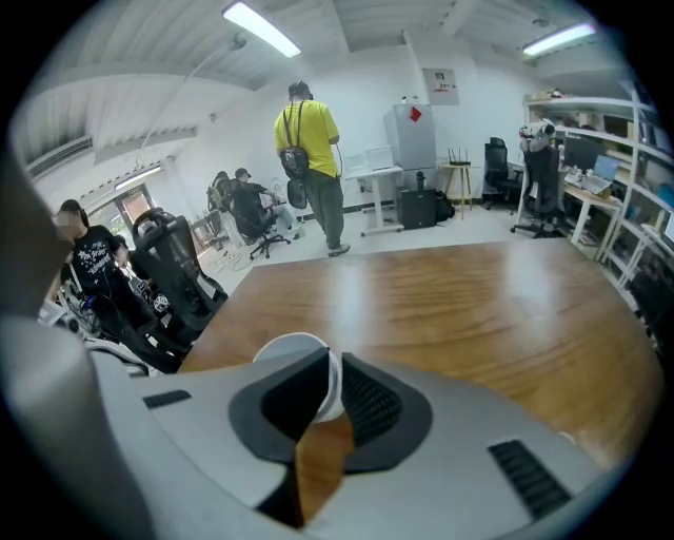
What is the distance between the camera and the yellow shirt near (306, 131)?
1.042 metres

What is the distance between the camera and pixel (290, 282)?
0.376 metres

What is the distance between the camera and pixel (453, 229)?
1.674 metres

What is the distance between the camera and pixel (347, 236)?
2.137 metres

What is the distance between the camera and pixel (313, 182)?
1.327 metres

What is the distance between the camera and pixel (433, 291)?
0.250 metres

